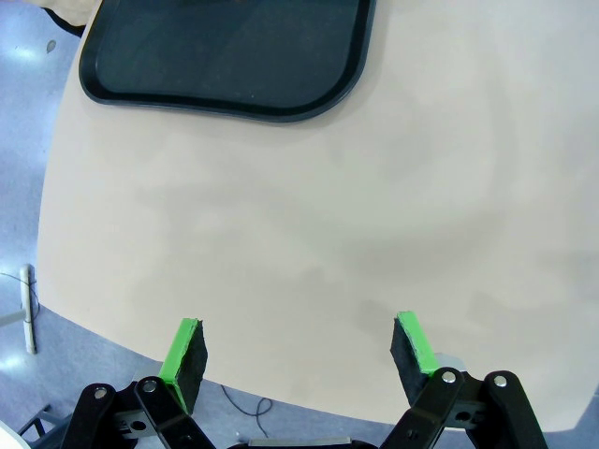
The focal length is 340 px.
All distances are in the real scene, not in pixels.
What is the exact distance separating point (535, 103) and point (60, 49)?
184.3cm

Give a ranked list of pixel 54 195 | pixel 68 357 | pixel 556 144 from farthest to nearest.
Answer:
pixel 68 357
pixel 54 195
pixel 556 144

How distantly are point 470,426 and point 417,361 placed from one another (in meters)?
0.029

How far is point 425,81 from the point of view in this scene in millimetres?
224

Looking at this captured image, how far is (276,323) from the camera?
0.246m

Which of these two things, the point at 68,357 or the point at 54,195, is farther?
the point at 68,357

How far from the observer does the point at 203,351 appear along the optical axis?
129mm

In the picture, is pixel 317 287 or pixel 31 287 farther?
pixel 31 287

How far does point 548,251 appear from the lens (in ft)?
0.705

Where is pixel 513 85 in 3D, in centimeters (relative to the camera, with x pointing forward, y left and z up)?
(21.4, -17.0, 11.4)

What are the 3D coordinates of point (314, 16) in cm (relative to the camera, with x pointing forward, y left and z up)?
(23.0, -1.2, 16.8)

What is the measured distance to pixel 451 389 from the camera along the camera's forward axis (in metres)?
0.082

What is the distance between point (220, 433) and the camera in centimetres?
113.5

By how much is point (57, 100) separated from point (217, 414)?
1530mm

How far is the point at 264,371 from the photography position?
0.249 meters

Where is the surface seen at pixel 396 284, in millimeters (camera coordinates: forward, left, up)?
(233, -69, -39)

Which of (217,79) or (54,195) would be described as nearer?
(217,79)

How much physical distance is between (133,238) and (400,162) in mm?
219

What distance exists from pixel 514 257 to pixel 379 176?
4.78 inches

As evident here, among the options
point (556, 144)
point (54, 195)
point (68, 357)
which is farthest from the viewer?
point (68, 357)

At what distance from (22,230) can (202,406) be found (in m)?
1.203

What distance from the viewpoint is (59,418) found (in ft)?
4.273

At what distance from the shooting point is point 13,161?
1.265 metres
